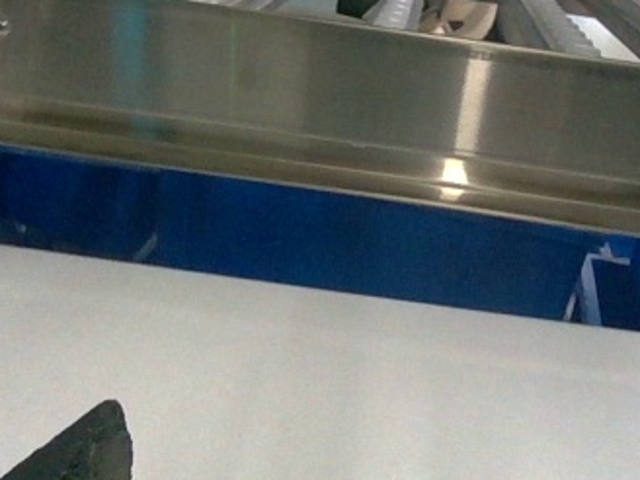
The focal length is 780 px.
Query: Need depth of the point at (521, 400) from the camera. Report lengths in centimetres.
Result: 45.5 centimetres
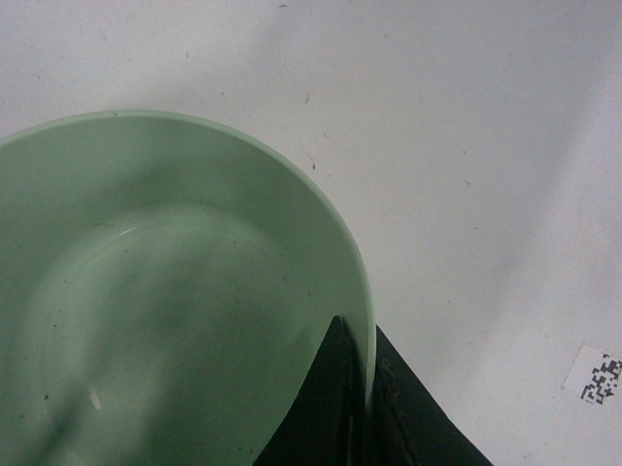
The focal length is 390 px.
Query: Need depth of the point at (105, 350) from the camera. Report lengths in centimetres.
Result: 12.1 centimetres
